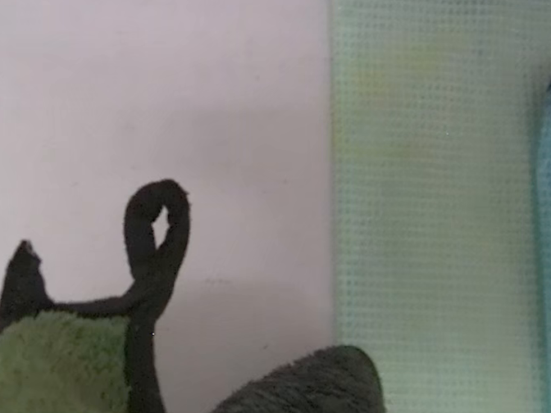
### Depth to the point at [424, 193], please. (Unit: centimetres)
~22.2 centimetres

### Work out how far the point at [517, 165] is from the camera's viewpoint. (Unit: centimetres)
~23.6 centimetres

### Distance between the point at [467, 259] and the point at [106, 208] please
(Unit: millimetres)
~129 millimetres

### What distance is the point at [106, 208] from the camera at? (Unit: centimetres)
~18.7 centimetres

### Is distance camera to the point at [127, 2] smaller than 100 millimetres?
no

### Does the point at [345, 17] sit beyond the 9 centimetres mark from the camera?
yes

